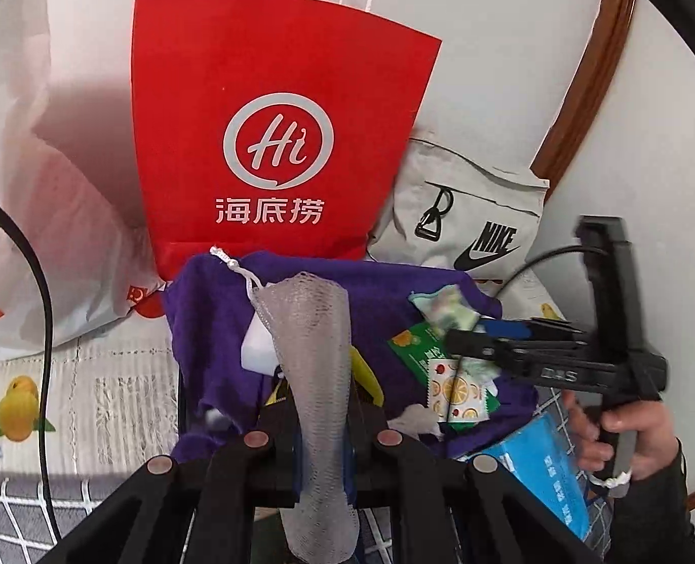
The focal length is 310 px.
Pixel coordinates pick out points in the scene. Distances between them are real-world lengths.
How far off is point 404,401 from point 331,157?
22.4 centimetres

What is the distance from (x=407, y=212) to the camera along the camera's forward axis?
0.35m

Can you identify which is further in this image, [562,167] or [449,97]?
[562,167]

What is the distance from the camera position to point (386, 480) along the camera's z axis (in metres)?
0.07

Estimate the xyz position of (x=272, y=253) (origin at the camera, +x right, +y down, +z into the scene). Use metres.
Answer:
(-0.072, -0.028, 0.296)

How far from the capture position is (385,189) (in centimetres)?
28.5

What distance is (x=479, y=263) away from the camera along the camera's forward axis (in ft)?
1.31

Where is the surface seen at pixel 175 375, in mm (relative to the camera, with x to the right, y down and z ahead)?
(-144, 78, 225)

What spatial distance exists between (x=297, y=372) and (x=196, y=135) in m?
0.19

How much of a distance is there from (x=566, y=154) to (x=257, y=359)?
71.3cm

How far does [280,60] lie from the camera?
0.17 metres

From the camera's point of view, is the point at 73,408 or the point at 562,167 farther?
the point at 562,167

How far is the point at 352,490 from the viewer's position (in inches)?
2.51

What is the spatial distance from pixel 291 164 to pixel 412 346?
0.685 ft

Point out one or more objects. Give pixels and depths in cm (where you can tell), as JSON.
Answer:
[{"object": "grey mesh pouch", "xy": [312, 353]}, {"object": "purple cloth", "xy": [214, 333], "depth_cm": 25.5}, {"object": "red paper bag", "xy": [274, 115], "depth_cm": 19.8}]

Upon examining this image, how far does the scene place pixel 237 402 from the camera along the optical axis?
206 millimetres

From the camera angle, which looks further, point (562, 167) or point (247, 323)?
point (562, 167)

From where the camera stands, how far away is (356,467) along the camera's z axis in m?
0.07
